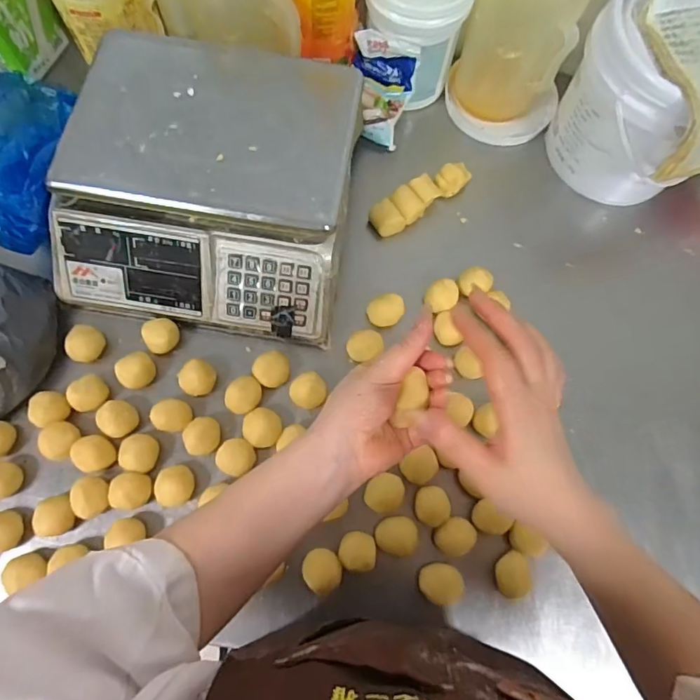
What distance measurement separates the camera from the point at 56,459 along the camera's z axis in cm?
54.5

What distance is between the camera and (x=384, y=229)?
0.658 m

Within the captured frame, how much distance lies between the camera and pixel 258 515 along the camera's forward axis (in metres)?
0.335

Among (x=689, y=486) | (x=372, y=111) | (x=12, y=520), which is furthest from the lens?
(x=372, y=111)

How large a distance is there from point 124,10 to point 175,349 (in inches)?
17.75

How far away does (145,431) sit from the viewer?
576 millimetres

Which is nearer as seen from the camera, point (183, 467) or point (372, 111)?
point (183, 467)

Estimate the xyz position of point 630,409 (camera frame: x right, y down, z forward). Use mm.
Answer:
(353, 74, 617)

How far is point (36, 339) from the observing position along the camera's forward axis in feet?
1.875

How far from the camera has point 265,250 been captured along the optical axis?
554mm

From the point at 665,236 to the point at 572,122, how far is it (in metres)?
0.228

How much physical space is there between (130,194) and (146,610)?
0.421 meters

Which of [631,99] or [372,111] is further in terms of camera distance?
[372,111]

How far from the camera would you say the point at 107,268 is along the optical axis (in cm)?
57.9

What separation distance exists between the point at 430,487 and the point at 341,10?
1.918ft

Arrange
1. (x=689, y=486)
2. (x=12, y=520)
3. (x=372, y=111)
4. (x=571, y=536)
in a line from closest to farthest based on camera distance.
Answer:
(x=571, y=536) → (x=12, y=520) → (x=689, y=486) → (x=372, y=111)

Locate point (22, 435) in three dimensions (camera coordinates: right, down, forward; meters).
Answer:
(-0.377, 0.098, 0.567)

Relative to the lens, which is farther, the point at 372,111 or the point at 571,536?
the point at 372,111

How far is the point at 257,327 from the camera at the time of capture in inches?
23.57

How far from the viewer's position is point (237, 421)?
58.5 cm

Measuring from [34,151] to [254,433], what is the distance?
0.407 meters

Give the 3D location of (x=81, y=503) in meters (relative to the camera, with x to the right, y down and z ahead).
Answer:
(-0.287, 0.165, 0.526)

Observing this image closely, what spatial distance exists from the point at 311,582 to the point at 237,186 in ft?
1.417
